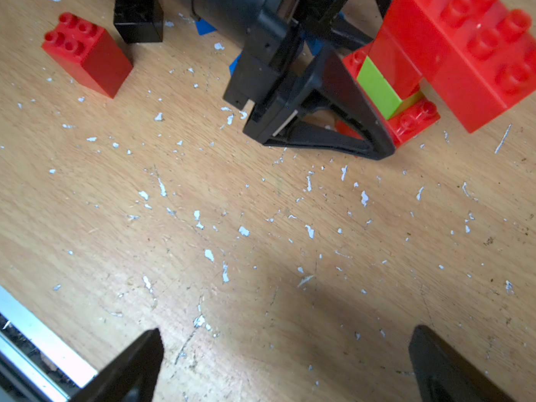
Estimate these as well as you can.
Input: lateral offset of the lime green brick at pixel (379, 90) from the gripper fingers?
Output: It's 0.056 metres right.
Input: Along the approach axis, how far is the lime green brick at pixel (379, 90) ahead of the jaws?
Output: 0.098 metres or so.
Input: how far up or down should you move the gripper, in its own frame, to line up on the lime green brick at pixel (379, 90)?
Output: Go 0.071 metres up.
